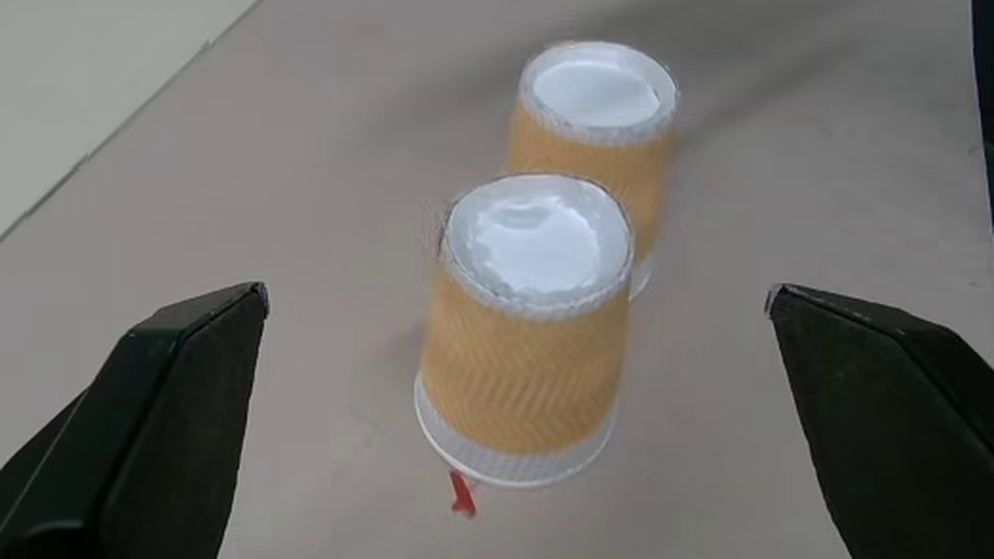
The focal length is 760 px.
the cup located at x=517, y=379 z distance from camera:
210 mm.
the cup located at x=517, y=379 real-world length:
102 mm.
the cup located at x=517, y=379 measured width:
57 mm.
